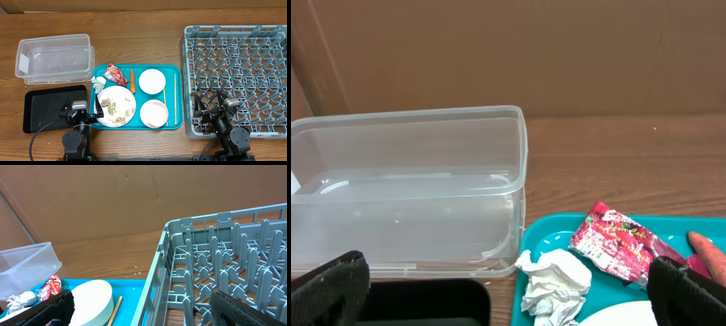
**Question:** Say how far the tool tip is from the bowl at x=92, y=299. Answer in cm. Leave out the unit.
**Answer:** 24.8

